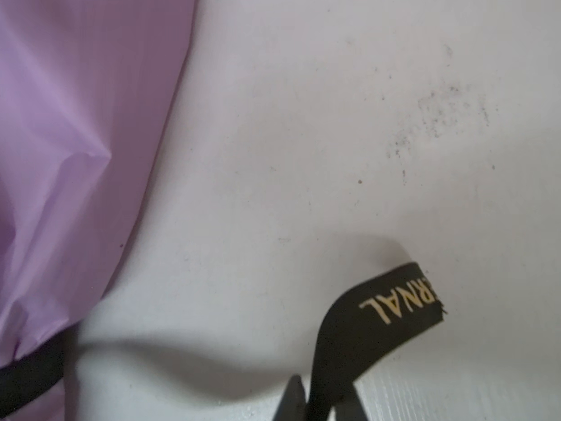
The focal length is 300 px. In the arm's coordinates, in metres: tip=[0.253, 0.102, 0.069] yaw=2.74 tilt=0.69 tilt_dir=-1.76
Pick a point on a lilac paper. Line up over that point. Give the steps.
Lilac paper: pixel (31, 50)
Spot straight below the gripper: (316, 391)
Gap right in the picture ≈ -0.106 m
Gap up in the picture ≈ 0.111 m
Picture right, in the arm's axes = (cos(yaw), sin(yaw)) = (cos(2.74), sin(2.74)) = (-0.920, 0.391)
Picture up, in the arm's axes = (-sin(yaw), cos(yaw)) = (-0.391, -0.920)
Move = gap right * picture right + gap up * picture up = -0.106 * (-0.920, 0.391) + 0.111 * (-0.391, -0.920) = (0.054, -0.144) m
Target = tip + move = (0.253, 0.102) + (0.054, -0.144) = (0.307, -0.042) m
Length of the move = sqrt(0.054^2 + (-0.144)^2) = 0.154 m
Lined up to begin with (within 0.02 m)? 0.154 >= 0.02, so no
